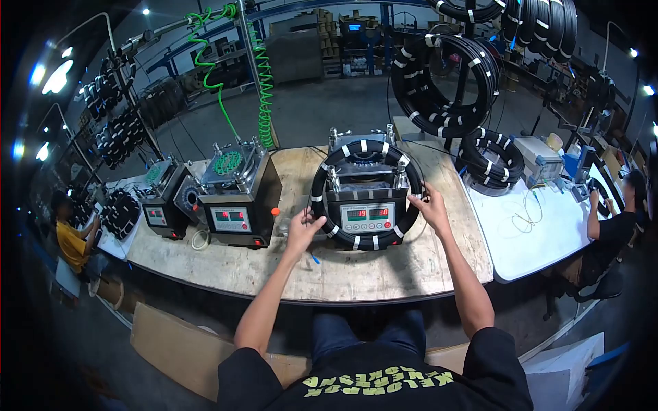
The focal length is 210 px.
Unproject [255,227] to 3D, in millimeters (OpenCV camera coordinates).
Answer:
(-279, 115, 625)

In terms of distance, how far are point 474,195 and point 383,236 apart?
53.9cm

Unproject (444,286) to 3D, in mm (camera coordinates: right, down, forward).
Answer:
(316, 296, 558)

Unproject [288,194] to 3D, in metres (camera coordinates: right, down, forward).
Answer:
(-0.229, 0.012, 0.872)

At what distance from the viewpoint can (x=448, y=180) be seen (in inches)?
32.84

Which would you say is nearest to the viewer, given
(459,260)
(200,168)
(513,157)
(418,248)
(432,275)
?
(459,260)

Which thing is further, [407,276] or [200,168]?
[200,168]

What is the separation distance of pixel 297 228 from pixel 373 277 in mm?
292

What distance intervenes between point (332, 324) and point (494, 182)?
2.753 ft

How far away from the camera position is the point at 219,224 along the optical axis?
24.91 inches

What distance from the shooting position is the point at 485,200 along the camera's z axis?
2.580ft

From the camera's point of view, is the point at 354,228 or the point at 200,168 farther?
the point at 200,168

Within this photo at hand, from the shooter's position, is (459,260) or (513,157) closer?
(459,260)

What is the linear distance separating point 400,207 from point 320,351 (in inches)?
20.04

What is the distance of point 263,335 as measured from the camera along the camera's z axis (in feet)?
1.137

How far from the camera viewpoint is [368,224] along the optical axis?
1.945ft

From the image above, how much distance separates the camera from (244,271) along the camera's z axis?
657 millimetres

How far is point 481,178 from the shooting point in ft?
2.512

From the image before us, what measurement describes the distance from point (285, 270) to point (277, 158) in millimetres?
696

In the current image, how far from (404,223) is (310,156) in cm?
62.0

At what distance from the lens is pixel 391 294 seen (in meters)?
0.570

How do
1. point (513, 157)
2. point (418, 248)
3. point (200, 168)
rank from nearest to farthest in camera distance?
point (418, 248), point (513, 157), point (200, 168)

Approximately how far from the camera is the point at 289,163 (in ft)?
3.273
